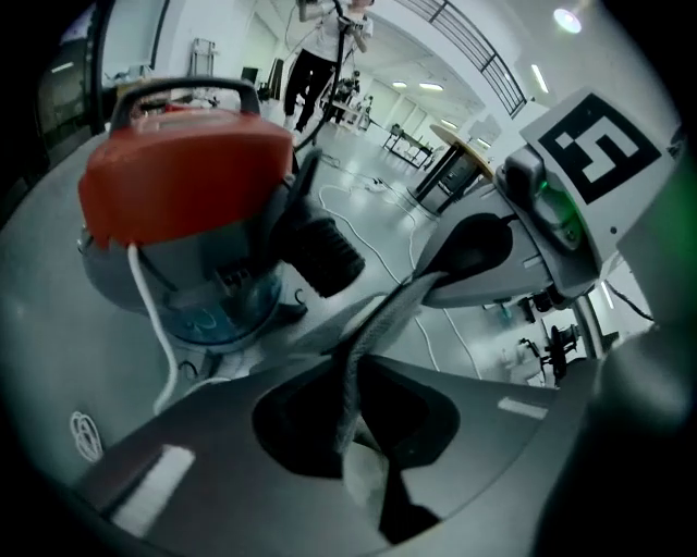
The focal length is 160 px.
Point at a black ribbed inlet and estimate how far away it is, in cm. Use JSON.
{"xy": [318, 250], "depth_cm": 11.9}
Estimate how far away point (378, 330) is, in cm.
11.2
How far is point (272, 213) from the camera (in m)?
0.121
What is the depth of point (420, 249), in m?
1.050
